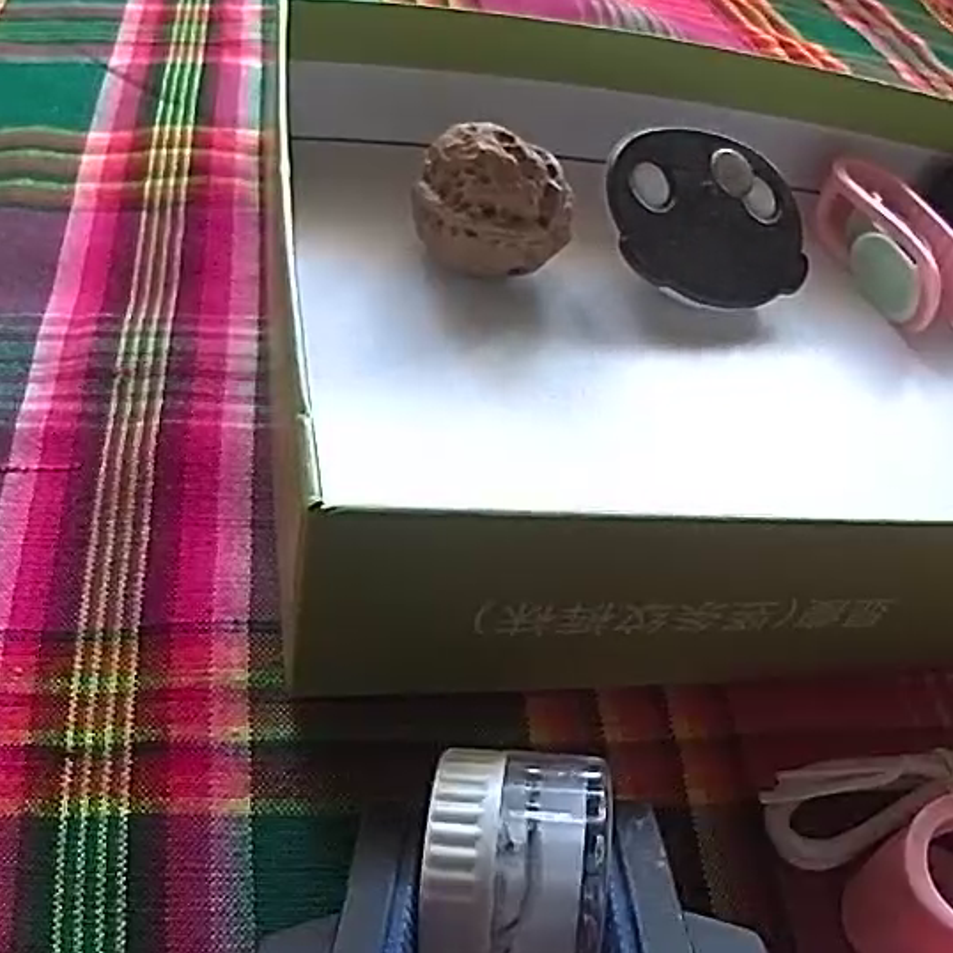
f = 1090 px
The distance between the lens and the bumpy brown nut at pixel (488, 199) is 19 centimetres.
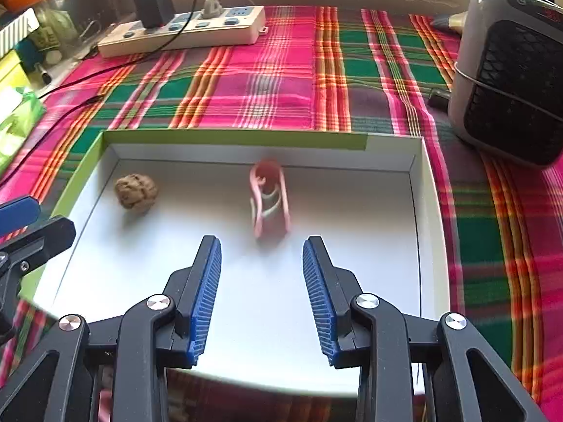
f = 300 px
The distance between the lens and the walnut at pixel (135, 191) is 19 centimetres.
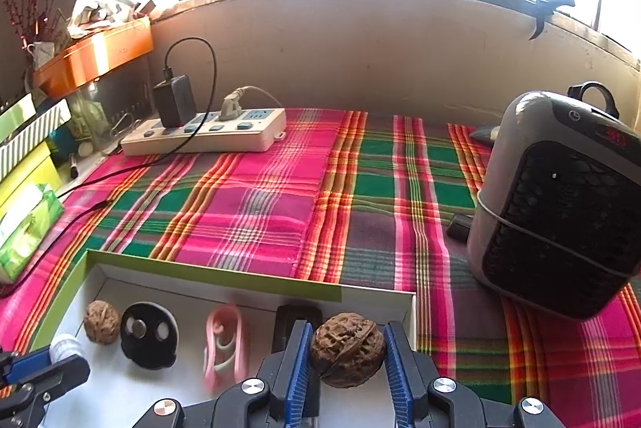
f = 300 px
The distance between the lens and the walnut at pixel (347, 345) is 10 centimetres.
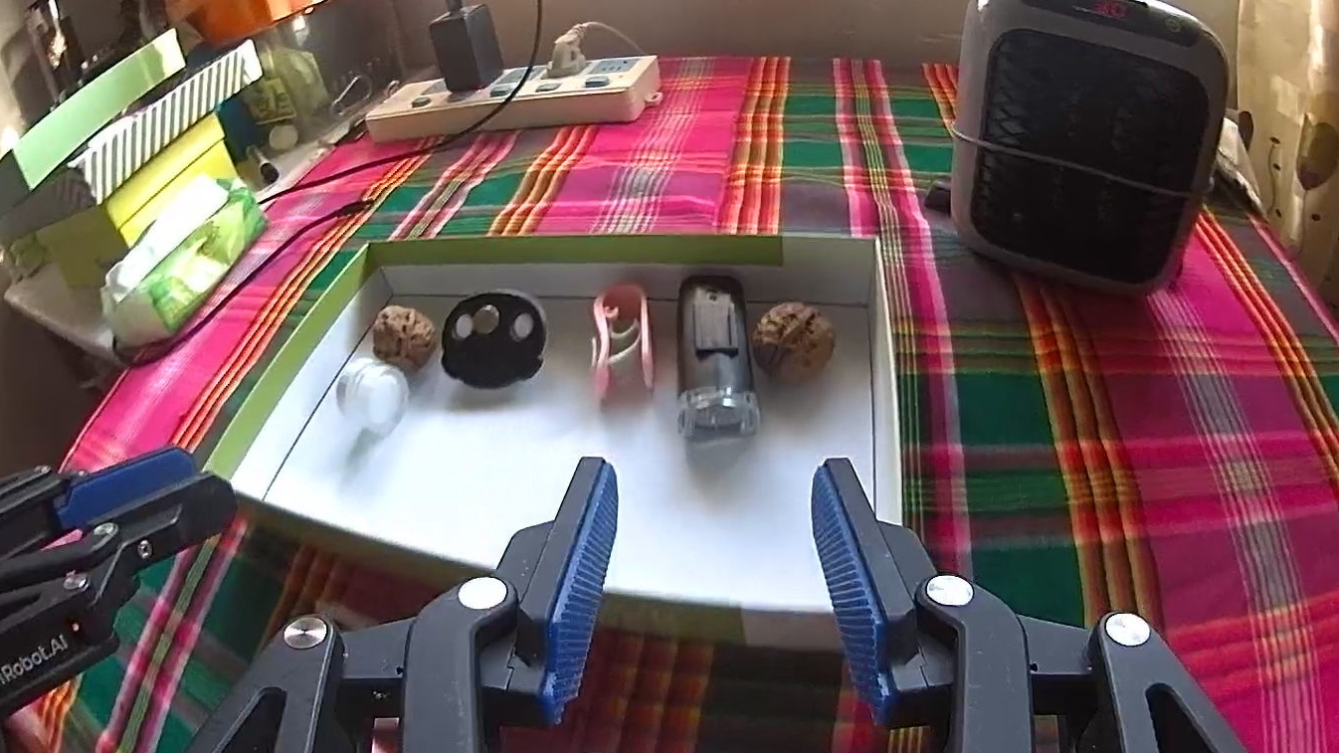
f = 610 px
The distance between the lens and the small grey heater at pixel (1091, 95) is 19 centimetres.
